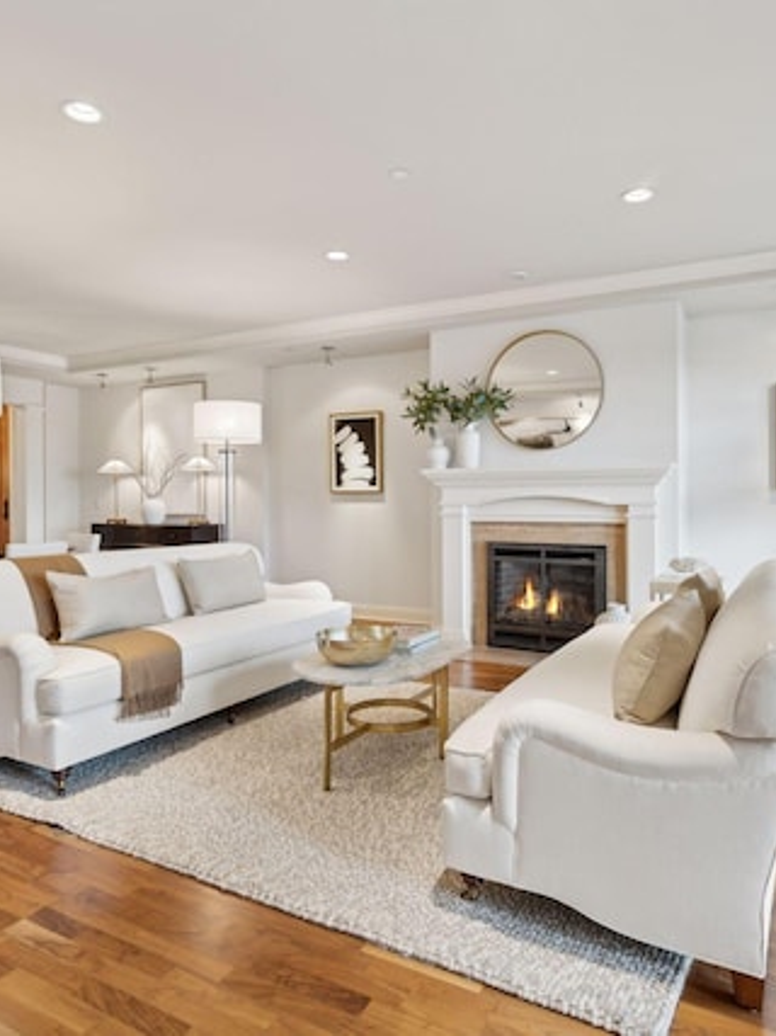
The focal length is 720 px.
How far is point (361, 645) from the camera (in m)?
2.896
